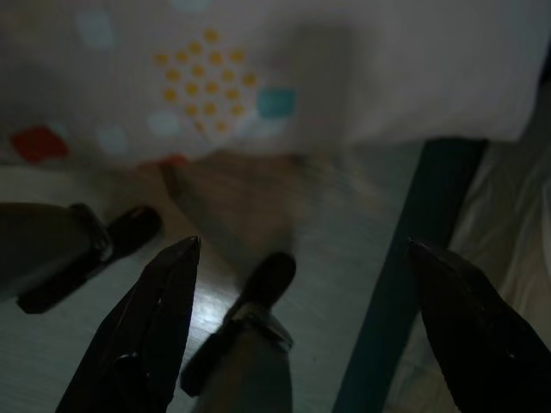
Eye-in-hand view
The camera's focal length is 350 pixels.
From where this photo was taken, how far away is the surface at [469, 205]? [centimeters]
About 51.0 centimeters.

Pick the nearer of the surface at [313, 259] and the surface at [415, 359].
The surface at [415, 359].

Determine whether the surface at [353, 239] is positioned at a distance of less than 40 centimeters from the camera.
No.

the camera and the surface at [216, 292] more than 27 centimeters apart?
Yes.

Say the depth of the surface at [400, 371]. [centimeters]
About 57.3 centimeters.

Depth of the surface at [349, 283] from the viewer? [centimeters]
About 64.3 centimeters.

